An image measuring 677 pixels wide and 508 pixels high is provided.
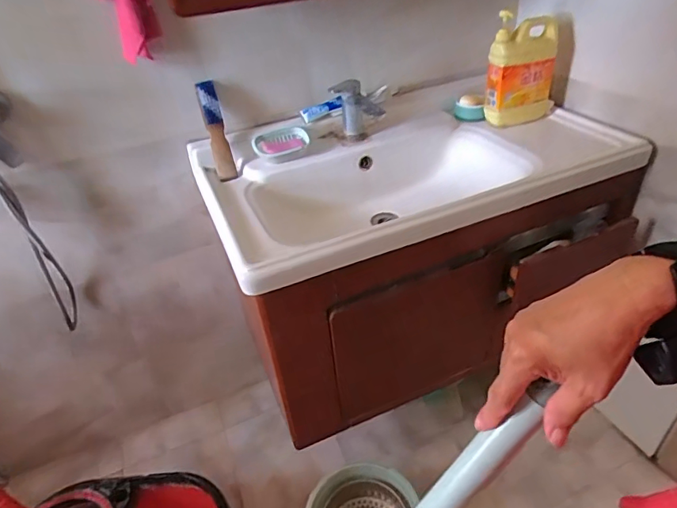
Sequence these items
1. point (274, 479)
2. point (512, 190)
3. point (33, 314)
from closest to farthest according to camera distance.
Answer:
point (512, 190)
point (33, 314)
point (274, 479)

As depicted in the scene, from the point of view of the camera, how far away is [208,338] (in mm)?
1270

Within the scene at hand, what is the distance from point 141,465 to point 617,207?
1.443m

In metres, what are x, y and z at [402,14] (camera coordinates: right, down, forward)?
(0.169, -0.628, 1.210)

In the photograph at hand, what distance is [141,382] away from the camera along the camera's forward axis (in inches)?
49.22

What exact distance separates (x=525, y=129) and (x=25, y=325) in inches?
50.25

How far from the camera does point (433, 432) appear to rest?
1.271 m

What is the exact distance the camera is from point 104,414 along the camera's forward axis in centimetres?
124.2

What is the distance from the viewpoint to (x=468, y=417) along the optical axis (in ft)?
4.118

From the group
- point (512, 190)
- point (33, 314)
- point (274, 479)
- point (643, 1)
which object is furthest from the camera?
point (274, 479)

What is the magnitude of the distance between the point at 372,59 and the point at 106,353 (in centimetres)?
103.3

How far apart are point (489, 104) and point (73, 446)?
54.92 inches

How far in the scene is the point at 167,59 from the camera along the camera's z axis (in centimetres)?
90.1

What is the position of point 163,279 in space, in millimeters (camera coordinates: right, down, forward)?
(-430, 63, 1130)

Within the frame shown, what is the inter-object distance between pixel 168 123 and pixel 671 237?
1.087 metres

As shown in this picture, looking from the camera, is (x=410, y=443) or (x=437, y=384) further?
(x=410, y=443)

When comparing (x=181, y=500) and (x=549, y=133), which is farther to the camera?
(x=549, y=133)

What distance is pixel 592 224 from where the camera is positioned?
1018 millimetres

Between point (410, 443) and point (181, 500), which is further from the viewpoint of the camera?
point (410, 443)

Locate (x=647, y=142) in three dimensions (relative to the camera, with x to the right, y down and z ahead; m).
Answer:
(0.641, -0.231, 0.955)

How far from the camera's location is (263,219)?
3.315ft

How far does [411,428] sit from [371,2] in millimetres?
1099

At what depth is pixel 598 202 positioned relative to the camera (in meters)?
0.999
